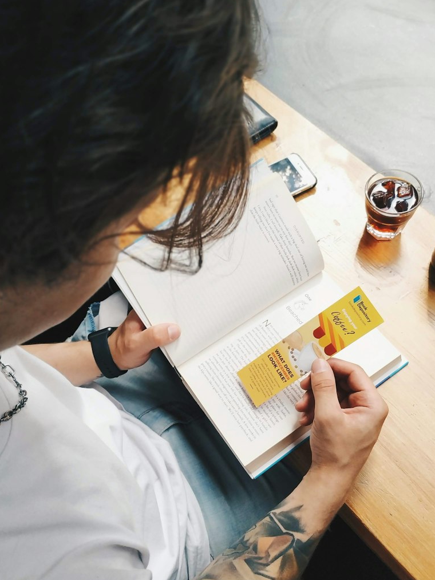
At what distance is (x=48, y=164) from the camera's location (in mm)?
327

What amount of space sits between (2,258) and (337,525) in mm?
1273

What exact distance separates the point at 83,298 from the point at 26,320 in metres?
0.05

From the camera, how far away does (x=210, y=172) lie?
423 mm

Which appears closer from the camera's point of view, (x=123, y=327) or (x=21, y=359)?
(x=21, y=359)

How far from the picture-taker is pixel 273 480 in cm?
86

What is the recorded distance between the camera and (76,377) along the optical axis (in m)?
0.89

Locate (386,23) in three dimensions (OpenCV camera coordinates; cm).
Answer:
(47, -74, 145)

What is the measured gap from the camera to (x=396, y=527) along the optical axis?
26.5 inches

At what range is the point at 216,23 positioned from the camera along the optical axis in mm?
341

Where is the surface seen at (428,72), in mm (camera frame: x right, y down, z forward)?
(544, -557, 1337)

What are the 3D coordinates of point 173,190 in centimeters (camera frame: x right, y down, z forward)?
(-4, -8, 44)

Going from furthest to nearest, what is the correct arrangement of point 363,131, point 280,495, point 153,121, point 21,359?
1. point 363,131
2. point 280,495
3. point 21,359
4. point 153,121

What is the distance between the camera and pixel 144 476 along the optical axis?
77 cm

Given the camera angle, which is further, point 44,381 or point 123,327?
point 123,327

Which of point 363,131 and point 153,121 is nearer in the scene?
point 153,121

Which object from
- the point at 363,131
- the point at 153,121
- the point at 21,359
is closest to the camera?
the point at 153,121

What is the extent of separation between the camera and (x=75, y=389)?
79cm

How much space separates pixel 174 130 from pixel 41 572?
44 centimetres

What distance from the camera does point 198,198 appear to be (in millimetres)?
459

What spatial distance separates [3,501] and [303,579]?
1.04m

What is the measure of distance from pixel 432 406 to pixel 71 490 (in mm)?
533

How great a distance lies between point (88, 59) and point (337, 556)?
1357mm
